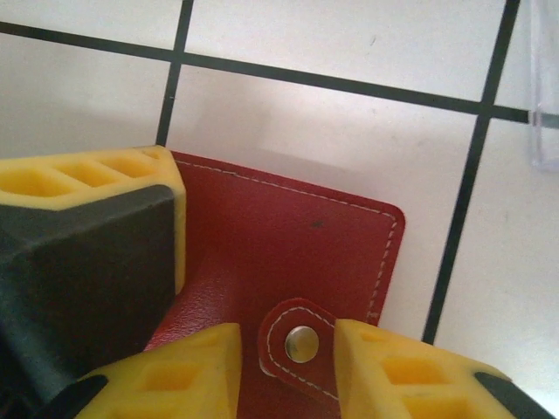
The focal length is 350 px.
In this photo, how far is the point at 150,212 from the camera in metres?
0.064

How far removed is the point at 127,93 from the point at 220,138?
37 millimetres

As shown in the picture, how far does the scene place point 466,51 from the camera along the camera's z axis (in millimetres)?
103

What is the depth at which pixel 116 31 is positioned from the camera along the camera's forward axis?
119 millimetres

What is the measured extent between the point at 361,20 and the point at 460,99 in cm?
3.9

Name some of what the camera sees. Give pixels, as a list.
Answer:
- clear slotted rack [546, 105]

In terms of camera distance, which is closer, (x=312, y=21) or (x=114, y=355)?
(x=114, y=355)

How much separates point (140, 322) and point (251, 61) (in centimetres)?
8.5

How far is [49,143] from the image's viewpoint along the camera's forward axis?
4.89 inches

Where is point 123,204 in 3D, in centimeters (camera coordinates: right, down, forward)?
(-2.7, -0.1, 6.0)

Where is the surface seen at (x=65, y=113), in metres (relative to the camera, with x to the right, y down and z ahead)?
(-0.077, -0.036, 0.123)

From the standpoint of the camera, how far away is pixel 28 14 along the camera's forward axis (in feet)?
0.405

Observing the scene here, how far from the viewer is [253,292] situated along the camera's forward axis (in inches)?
4.00

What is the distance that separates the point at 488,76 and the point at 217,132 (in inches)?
3.37

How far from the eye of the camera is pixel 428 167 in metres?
0.106

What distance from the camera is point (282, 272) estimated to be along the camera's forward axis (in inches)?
3.96

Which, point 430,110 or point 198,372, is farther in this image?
point 430,110
